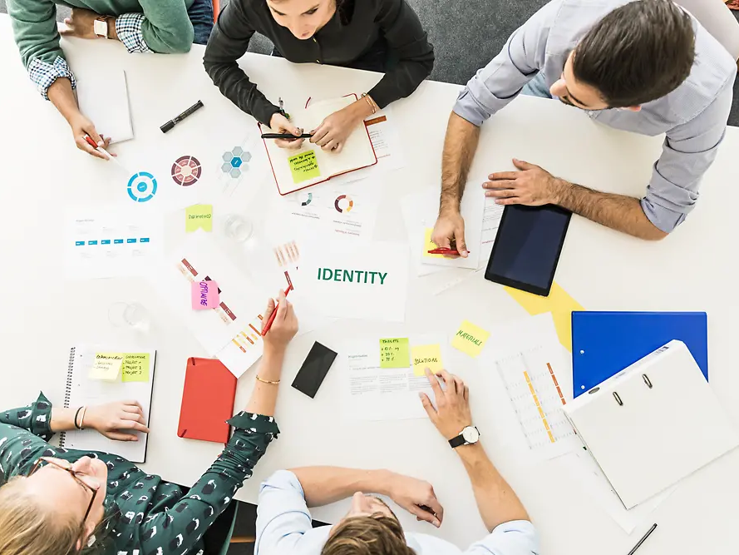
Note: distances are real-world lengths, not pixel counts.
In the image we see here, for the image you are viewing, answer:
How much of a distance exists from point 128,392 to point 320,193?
0.71 m

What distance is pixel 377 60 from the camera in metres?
1.69

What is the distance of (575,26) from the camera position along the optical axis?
1222mm

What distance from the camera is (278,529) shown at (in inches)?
48.8

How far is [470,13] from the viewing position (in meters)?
2.23

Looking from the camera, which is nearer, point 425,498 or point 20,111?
point 425,498

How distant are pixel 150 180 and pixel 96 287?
317mm

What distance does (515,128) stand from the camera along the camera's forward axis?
57.1 inches

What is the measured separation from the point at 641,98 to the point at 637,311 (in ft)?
1.77

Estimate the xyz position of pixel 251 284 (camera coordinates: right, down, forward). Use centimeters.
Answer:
(-31, 2, 143)

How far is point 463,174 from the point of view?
4.64ft

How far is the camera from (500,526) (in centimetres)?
127

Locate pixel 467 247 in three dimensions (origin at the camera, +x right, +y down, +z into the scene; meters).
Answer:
(0.25, -0.08, 1.41)

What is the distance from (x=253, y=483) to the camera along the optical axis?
1.38 m

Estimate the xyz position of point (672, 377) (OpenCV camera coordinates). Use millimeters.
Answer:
(699, 231, 1300)

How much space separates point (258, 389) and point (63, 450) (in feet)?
1.68

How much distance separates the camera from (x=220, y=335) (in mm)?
1422

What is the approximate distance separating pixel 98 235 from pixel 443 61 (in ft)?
4.77

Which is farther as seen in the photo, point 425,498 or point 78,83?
point 78,83

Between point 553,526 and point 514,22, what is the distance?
72.4 inches
